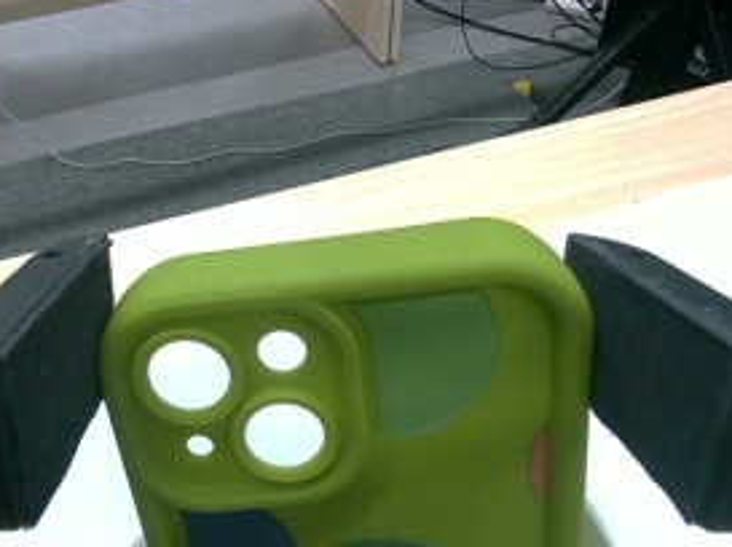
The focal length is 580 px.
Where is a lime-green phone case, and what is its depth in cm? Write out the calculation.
Pixel: (347, 374)
Opposite edges: (103, 383), (588, 383)
Apparent span = 588 - 103 = 485 px
Physical span ≈ 7.4 cm
Distance from the camera = focal length * physical span / apparent span = 580 * 7.4 / 485 = 8.8 cm
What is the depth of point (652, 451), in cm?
7.8
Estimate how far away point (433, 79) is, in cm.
161.4
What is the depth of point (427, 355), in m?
0.09
